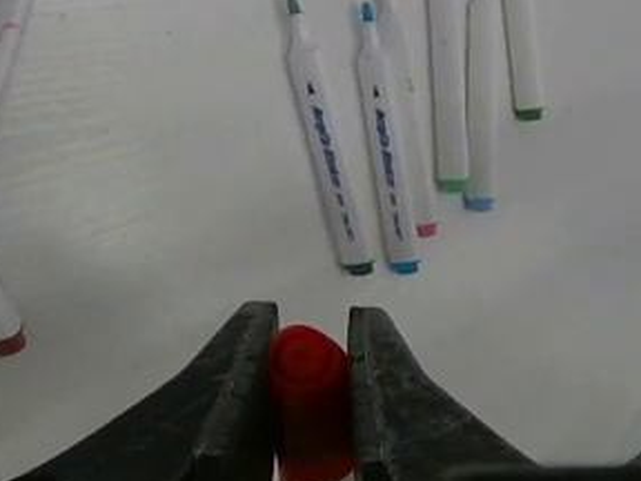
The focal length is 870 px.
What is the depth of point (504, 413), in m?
0.44
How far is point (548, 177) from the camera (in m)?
0.44
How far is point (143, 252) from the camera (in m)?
0.28
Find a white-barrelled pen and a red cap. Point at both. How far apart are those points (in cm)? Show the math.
White-barrelled pen: at (372, 70), depth: about 33.3 cm
Red cap: at (308, 364), depth: about 12.6 cm
Offset across the image: about 8.0 cm
Depth offset = 33.3 - 12.6 = 20.7 cm
Distance = sqrt(offset across the image^2 + depth offset^2) = sqrt(8.0^2 + 20.7^2) = 22.2 cm
